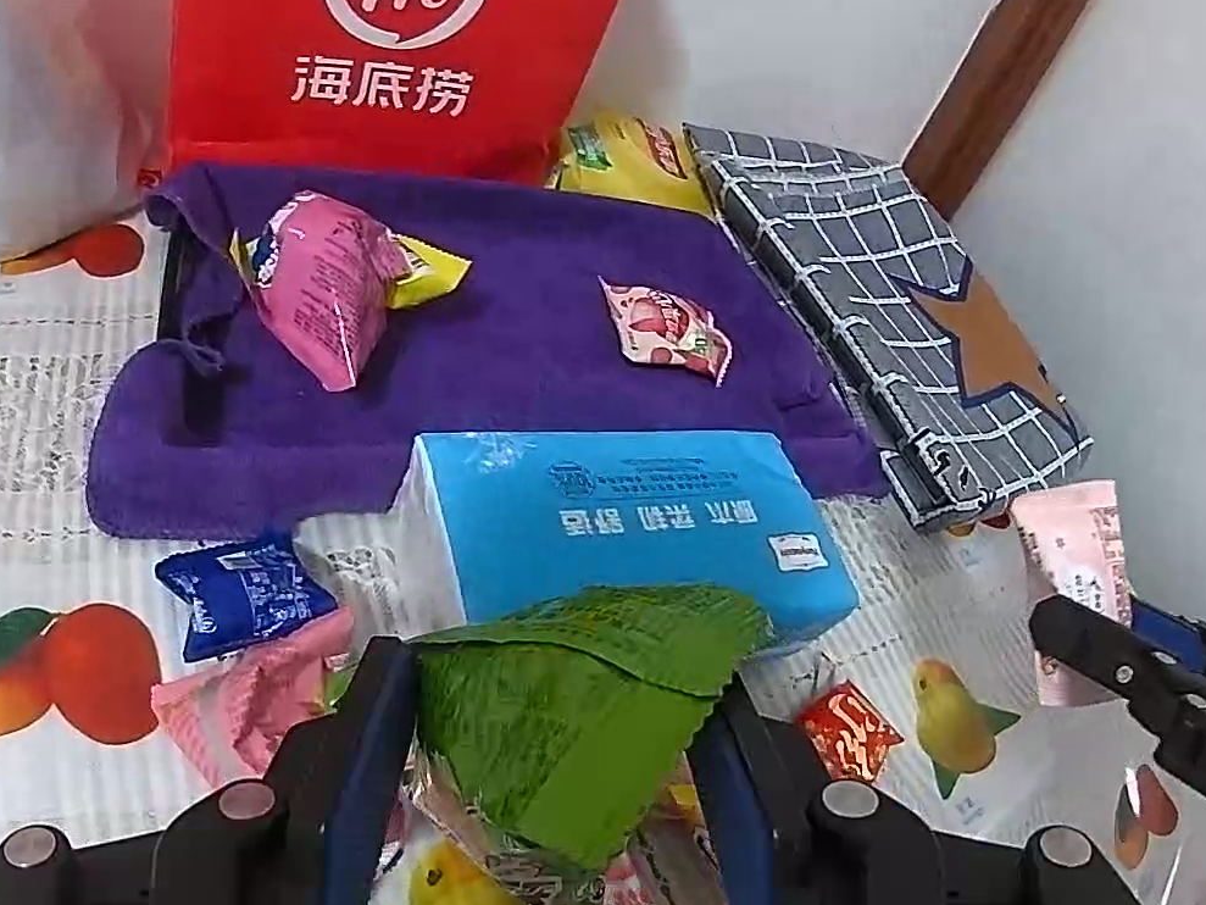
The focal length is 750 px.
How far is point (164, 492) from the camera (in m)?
0.240
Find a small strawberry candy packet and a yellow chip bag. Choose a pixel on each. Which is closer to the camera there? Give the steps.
Small strawberry candy packet: pixel (663, 327), depth ≈ 39.9 cm
Yellow chip bag: pixel (616, 156), depth ≈ 47.6 cm
Depths: 39.9 < 47.6
Closer to the camera: small strawberry candy packet
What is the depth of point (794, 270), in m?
0.437
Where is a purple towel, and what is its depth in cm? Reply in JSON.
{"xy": [453, 354], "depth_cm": 35.9}
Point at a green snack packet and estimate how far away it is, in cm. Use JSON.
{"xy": [561, 712], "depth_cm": 9.2}
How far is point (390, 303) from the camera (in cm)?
32.9
